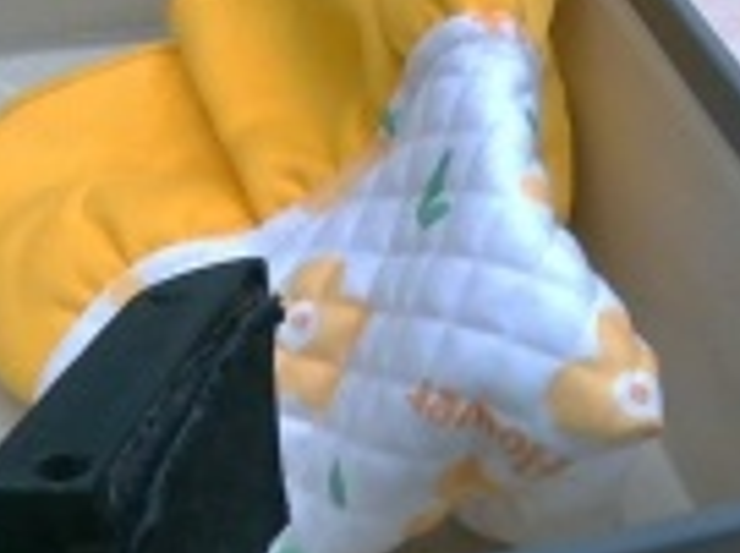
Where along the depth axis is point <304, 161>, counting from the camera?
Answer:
26.0 cm
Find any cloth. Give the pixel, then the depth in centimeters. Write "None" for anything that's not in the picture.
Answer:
<446, 358>, 19.7 cm
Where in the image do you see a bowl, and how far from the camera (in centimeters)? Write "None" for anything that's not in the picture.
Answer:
None
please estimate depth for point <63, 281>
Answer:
25.6 cm
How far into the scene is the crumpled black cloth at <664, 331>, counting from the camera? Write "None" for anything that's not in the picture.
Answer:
None
